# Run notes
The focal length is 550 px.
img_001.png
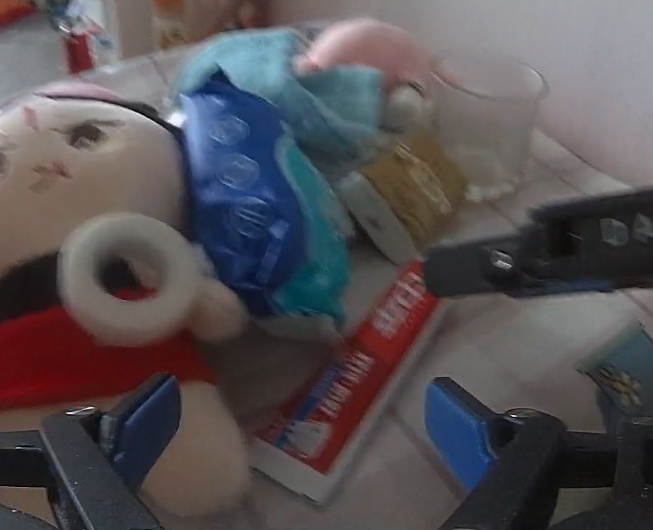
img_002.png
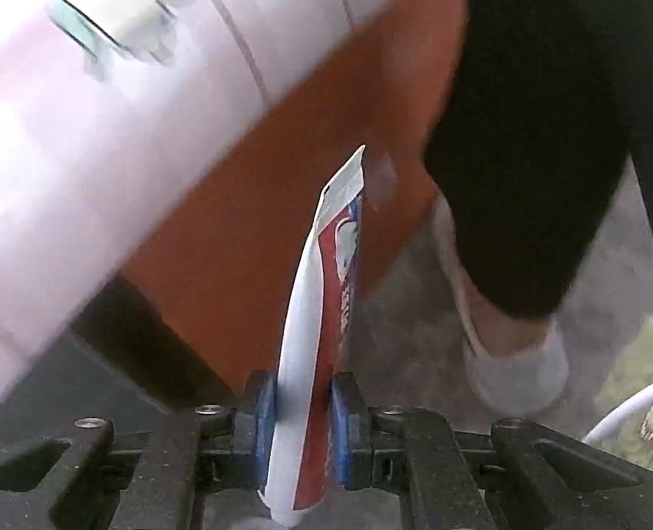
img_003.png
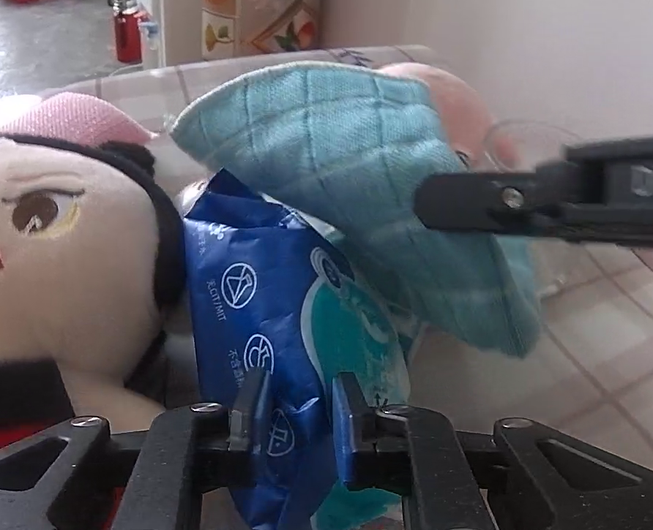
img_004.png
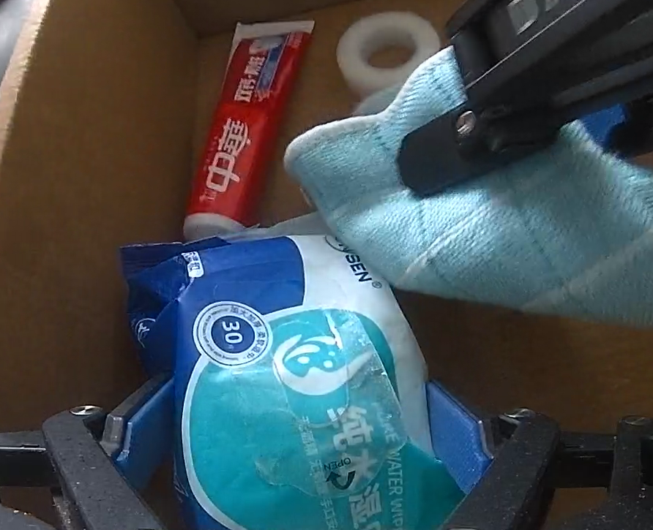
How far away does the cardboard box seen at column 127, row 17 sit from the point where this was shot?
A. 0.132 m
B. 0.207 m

B.

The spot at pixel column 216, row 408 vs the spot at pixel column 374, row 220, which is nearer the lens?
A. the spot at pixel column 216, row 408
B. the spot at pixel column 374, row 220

A.

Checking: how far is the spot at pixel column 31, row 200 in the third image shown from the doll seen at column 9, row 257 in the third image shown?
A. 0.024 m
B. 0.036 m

A.

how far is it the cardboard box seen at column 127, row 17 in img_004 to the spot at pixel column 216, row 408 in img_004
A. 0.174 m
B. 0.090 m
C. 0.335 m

A.

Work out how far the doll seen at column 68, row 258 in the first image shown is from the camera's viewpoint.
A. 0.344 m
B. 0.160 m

B.

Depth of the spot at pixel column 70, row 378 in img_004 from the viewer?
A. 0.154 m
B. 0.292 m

A.

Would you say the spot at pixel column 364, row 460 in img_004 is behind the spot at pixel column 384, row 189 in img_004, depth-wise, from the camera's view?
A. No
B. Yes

A.

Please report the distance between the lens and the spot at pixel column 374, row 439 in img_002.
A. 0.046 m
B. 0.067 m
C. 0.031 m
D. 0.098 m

D.

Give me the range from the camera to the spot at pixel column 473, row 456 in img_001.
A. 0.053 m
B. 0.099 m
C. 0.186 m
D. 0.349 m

B.

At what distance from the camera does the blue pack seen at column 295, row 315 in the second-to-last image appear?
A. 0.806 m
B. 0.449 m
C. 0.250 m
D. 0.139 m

D.

